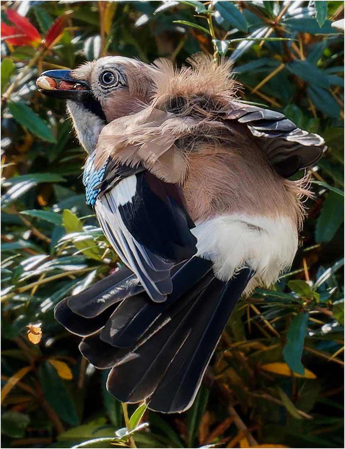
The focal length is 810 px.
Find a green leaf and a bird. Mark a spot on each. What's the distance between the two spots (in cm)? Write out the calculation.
Green leaf: pixel (296, 342), depth ≈ 60.8 cm
Bird: pixel (176, 214), depth ≈ 52.4 cm
Difference in the image plane ≈ 13.1 cm
Depth difference = 60.8 − 52.4 = 8.4 cm
Straight-line distance = √(difference in the image plane² + depth difference²) = √(13.1² + 8.4²) = 15.6 cm
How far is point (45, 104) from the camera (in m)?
0.764
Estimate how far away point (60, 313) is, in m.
0.514
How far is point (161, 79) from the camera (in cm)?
59.0
